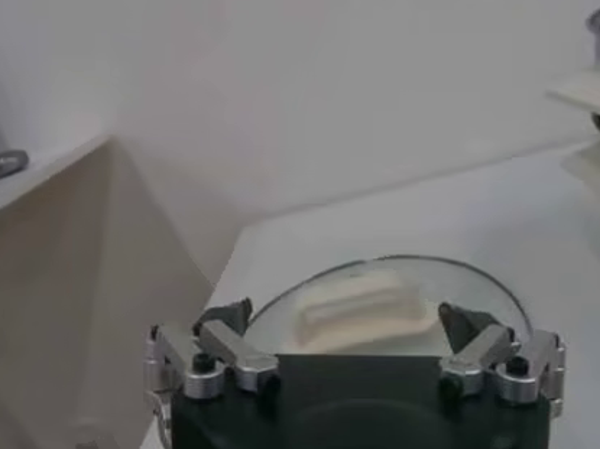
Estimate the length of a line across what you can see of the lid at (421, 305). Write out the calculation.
Physical size ~ 26.2 cm
Endpoints: (270, 303), (521, 307)
Size in pixels = sqrt((521 - 270)**2 + (307 - 303)**2) = 251 px
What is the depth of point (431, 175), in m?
0.719
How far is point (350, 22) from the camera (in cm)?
65.0
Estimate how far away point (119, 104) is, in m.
0.728
